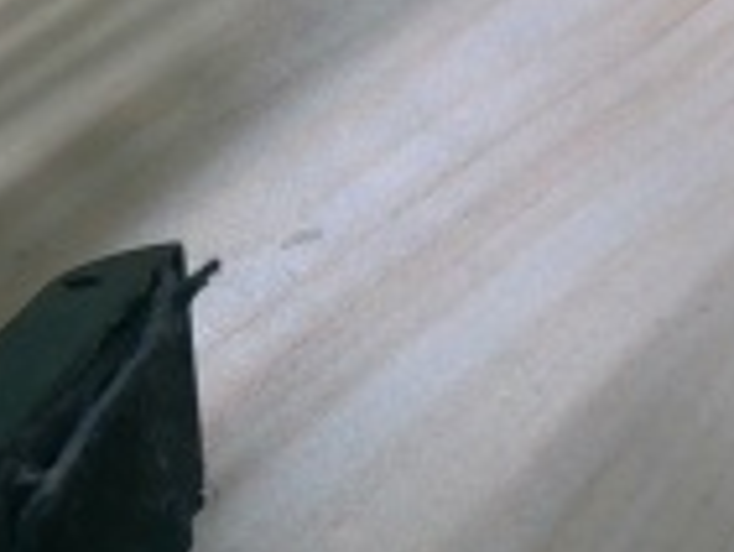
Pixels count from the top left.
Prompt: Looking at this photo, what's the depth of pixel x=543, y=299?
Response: 12.6 centimetres.

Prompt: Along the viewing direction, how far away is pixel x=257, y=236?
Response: 12.7 centimetres.

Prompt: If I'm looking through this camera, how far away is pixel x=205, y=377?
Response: 11.9 centimetres.

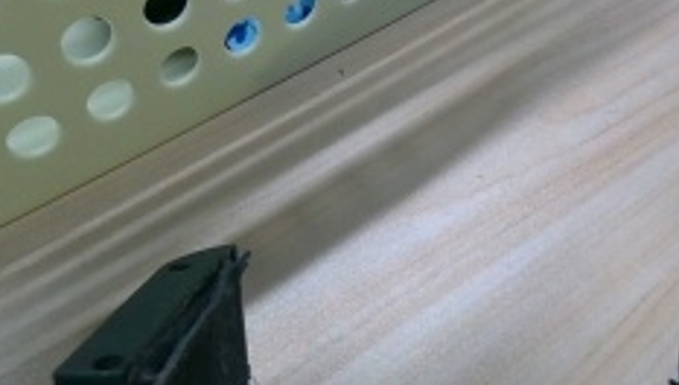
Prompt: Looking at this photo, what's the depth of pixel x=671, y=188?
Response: 15.1 centimetres.

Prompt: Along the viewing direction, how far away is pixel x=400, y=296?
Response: 13.1 centimetres.

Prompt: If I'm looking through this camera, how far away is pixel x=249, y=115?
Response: 15.4 centimetres.

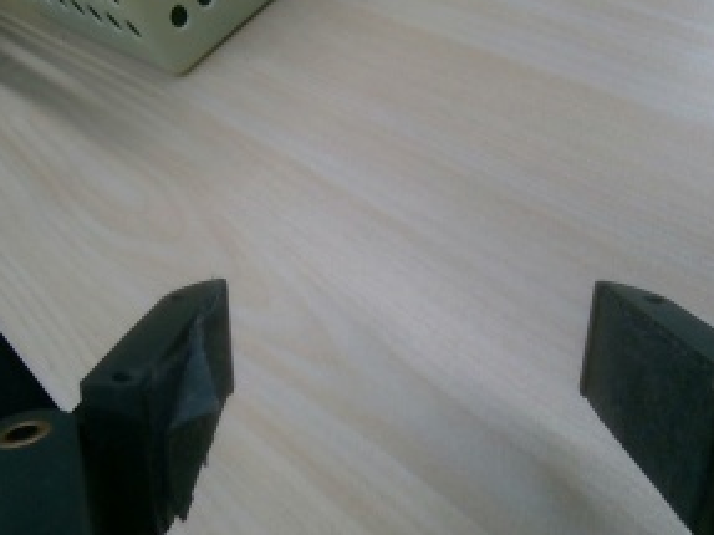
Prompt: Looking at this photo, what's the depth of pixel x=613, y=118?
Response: 17.6 centimetres.

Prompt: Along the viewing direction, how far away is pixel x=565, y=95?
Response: 18.5 centimetres.

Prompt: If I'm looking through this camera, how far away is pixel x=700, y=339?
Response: 7.3 centimetres.

